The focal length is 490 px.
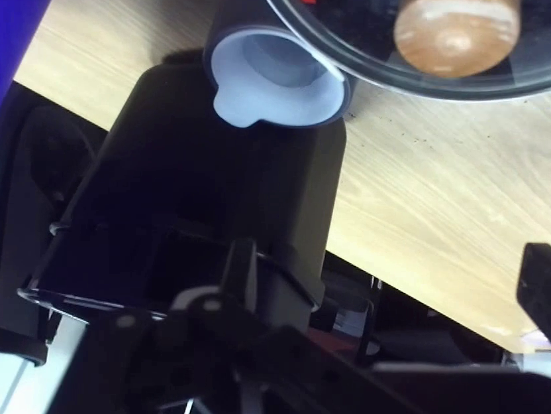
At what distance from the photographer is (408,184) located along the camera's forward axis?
18.99 inches

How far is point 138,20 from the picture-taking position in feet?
1.244

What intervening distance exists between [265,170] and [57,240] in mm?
138

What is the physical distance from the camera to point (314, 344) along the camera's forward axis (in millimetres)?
93

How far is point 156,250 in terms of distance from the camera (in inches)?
11.16

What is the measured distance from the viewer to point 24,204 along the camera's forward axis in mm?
1147

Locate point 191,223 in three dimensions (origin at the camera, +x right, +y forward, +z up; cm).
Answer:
(-4.9, 28.9, -0.9)

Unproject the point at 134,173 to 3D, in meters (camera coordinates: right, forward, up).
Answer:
(-0.093, 0.325, 0.022)

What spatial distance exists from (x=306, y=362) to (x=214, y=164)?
23.9 cm

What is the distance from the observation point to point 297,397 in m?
0.082

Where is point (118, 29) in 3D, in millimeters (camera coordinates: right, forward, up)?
(-126, 395, 142)

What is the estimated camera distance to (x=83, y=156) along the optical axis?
1326 millimetres

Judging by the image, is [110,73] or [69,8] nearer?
[69,8]

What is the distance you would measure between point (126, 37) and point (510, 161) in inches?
13.25

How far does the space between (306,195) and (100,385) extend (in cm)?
23.4

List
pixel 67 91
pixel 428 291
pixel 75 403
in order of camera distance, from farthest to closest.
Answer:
pixel 428 291
pixel 67 91
pixel 75 403

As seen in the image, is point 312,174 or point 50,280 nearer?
point 50,280

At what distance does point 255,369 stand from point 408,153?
374 mm

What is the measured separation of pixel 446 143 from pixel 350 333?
144.7cm

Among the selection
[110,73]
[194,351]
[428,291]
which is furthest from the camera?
[428,291]

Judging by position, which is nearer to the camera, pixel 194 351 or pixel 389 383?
pixel 389 383

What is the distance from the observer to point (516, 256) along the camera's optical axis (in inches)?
22.19

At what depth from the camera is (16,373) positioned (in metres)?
2.024
